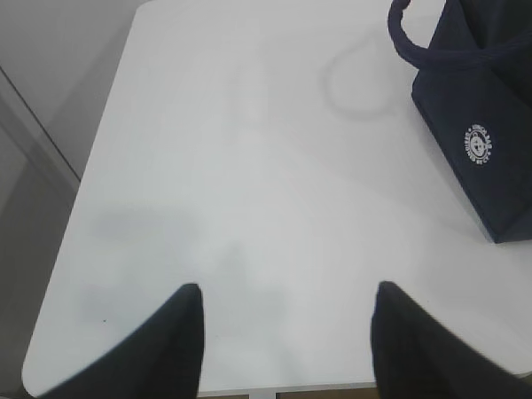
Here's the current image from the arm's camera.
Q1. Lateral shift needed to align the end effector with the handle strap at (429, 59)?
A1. Right by 108 millimeters

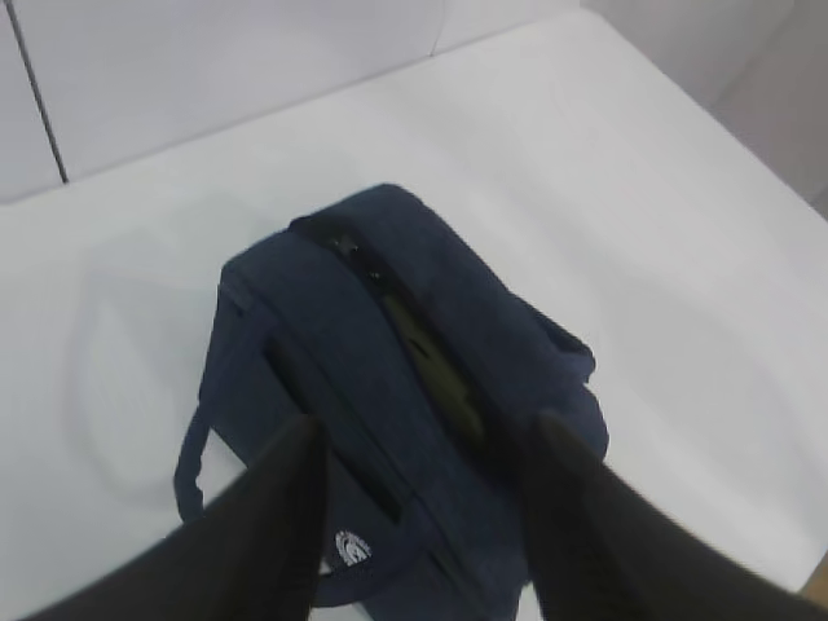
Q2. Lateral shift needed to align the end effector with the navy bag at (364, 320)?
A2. Left by 28 millimeters

